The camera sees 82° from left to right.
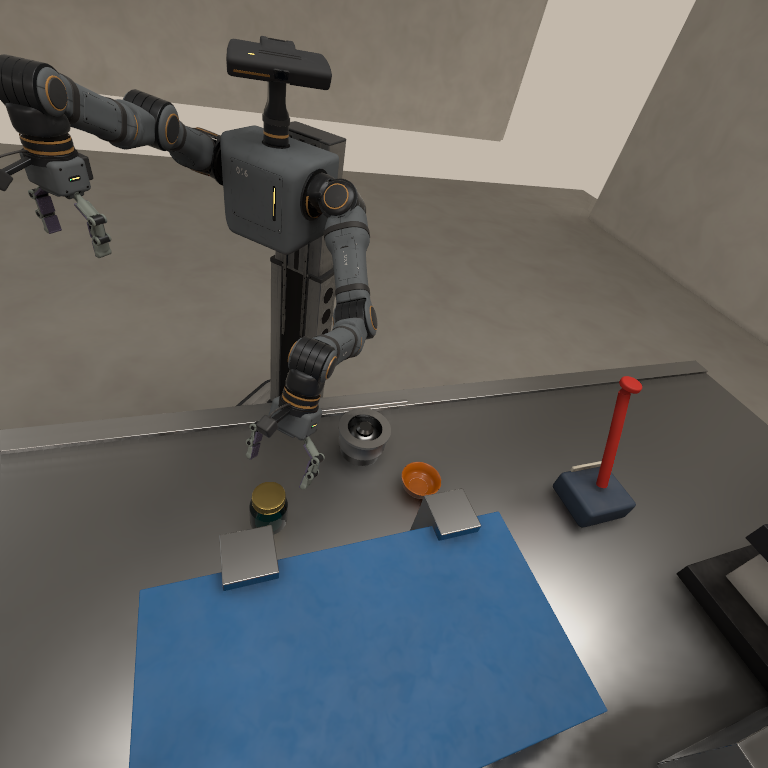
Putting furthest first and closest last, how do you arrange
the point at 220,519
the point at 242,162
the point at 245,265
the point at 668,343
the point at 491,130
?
1. the point at 491,130
2. the point at 668,343
3. the point at 245,265
4. the point at 242,162
5. the point at 220,519

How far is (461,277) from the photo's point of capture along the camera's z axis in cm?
364.6

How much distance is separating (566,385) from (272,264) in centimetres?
102.6

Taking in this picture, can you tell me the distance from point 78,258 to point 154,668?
3.12m

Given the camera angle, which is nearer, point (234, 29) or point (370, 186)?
point (370, 186)

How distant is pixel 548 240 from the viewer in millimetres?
4598

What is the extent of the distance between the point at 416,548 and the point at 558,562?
0.38m

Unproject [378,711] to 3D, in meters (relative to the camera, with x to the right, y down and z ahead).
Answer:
(-0.007, 0.422, 0.570)

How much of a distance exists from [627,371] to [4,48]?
7.27 m

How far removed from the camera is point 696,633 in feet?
2.85

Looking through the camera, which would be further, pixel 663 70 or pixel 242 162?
pixel 663 70

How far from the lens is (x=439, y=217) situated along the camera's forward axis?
4.53 metres

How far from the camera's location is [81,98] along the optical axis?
66.8 cm

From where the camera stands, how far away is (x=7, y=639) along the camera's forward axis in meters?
0.67

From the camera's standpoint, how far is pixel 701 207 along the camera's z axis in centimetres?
411.4

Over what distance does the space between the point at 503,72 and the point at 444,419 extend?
25.129ft

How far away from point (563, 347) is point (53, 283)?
10.867 feet

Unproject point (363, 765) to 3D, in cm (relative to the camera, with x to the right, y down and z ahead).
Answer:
(-2.4, 45.6, 52.8)

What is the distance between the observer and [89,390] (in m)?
2.12

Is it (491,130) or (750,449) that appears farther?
(491,130)

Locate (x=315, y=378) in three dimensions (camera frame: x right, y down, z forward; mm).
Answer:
(-111, -9, 714)

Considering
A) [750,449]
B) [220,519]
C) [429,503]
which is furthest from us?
[750,449]

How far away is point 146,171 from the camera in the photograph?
4080 mm
